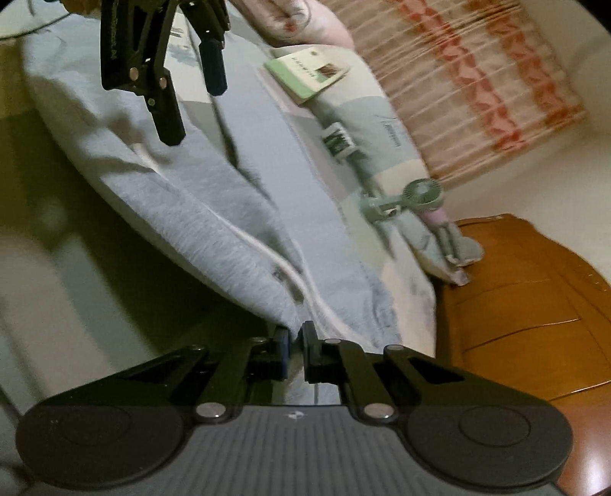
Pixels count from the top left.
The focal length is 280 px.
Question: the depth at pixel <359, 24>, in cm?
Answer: It's roughly 176.4 centimeters from the lens.

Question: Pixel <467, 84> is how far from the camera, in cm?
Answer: 169.7 centimeters or so.

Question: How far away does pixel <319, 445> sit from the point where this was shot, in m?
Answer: Somewhere near 0.045 meters.

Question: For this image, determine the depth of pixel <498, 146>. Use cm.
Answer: Roughly 180.2 centimeters.

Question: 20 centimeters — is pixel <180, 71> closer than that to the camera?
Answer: No.

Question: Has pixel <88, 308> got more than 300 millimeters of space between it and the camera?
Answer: No.

